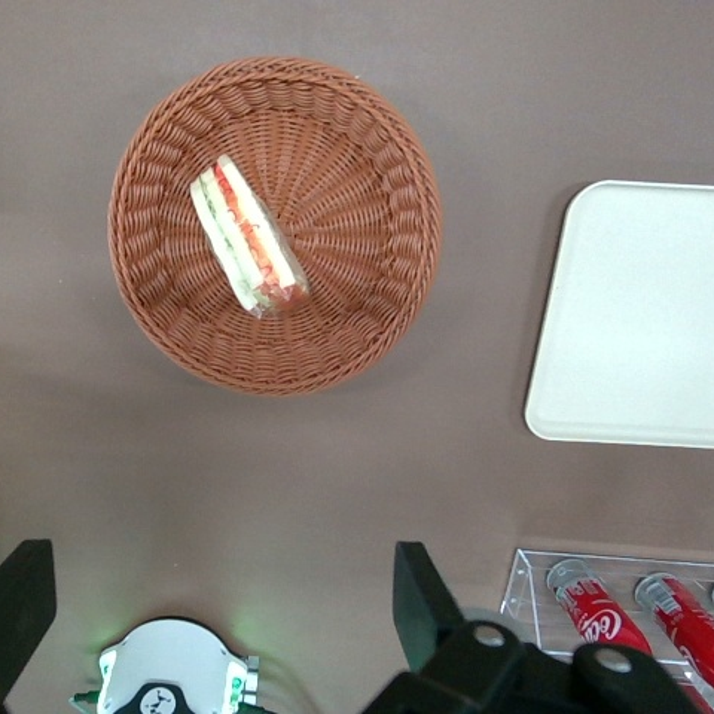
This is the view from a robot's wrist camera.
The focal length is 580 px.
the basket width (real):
0.29 m
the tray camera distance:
0.57 m
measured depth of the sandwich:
0.47 m
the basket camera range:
0.54 m
